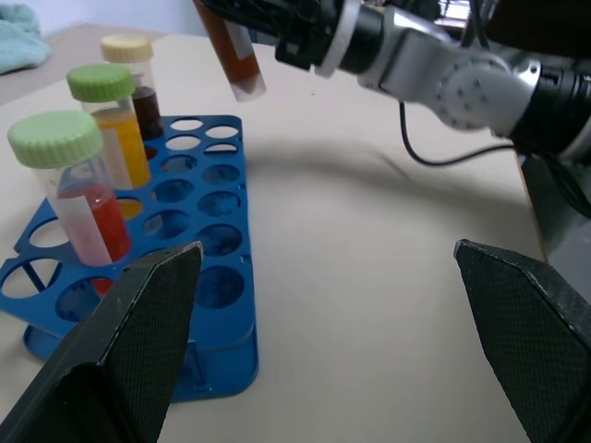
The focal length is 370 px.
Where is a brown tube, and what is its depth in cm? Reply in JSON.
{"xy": [231, 41], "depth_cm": 26.6}
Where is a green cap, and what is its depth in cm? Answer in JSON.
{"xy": [56, 138], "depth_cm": 14.8}
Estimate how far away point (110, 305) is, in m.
0.066
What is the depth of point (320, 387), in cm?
19.2
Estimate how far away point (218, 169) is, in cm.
27.3
